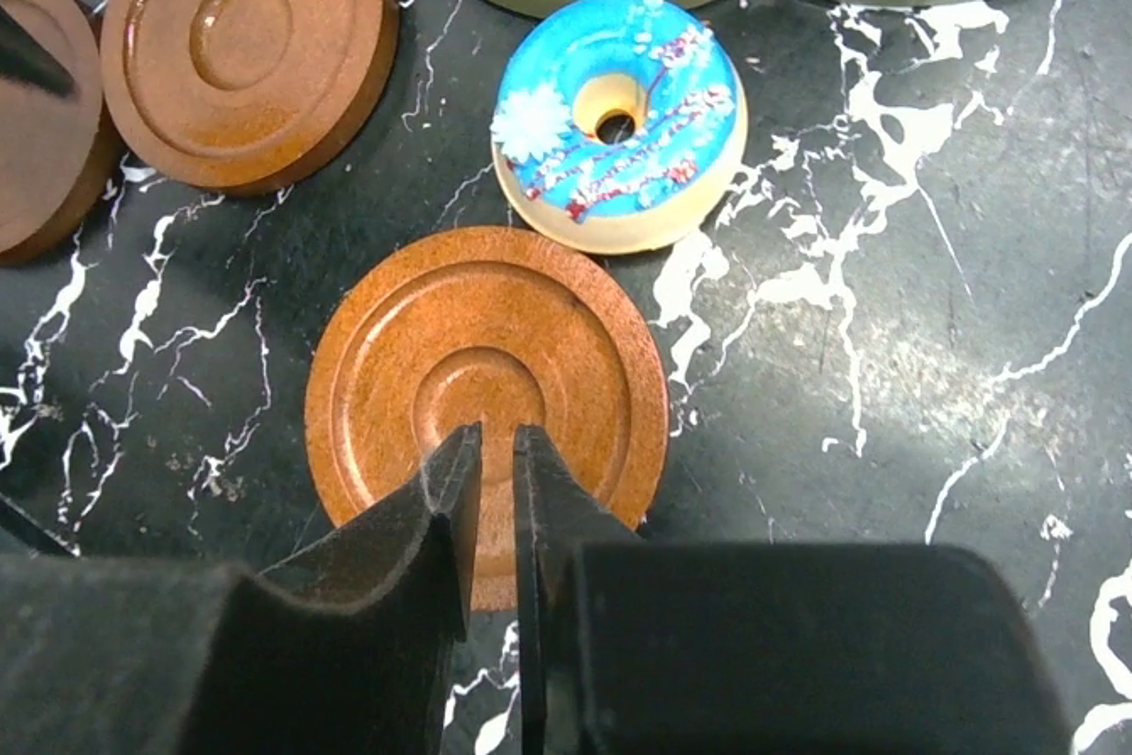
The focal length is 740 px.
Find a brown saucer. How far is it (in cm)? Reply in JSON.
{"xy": [486, 330], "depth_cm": 21.5}
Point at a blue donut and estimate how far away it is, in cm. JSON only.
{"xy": [611, 34], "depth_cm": 18.8}
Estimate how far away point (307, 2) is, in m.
0.238
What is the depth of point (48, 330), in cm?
26.6
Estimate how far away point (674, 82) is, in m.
0.182
